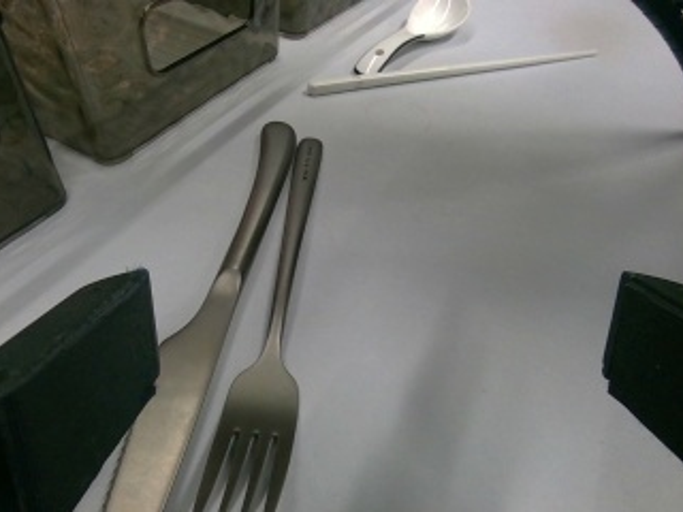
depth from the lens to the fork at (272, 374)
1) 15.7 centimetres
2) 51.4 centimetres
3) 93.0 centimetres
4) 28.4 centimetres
1)
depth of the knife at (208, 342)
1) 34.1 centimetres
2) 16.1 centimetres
2)
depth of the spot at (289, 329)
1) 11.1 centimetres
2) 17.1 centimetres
2)
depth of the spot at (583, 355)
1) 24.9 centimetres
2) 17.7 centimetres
2)
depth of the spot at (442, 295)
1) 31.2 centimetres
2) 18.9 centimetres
2)
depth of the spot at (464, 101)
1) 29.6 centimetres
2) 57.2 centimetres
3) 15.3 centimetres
1)
